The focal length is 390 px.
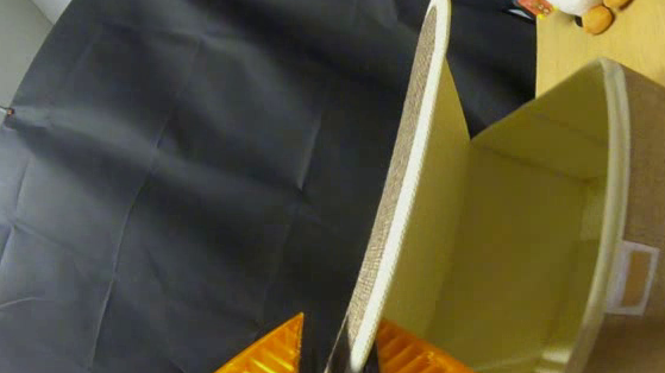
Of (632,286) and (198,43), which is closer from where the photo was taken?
(632,286)

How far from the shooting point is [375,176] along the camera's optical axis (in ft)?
2.826

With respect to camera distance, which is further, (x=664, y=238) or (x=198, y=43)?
(x=198, y=43)

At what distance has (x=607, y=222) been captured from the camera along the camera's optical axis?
15.2cm

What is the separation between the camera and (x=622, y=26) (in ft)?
1.127

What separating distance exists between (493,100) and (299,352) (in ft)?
2.969

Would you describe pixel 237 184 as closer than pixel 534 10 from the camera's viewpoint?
No

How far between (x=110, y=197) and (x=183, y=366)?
478 mm

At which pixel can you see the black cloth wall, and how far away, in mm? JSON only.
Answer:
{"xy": [202, 162], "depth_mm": 851}

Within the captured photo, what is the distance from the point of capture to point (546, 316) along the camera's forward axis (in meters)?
0.327

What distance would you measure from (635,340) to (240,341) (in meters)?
0.787

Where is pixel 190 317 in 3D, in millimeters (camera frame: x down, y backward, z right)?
(337, -778, -308)

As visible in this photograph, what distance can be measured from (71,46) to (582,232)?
1.267m

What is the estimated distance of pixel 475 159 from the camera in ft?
1.109

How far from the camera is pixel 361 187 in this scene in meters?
0.854

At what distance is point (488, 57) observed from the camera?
0.845 metres

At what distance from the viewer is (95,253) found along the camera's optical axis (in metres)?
0.786

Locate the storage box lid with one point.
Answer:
[412,187]

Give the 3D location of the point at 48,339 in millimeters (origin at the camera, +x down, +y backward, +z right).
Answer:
(470, -728, -718)
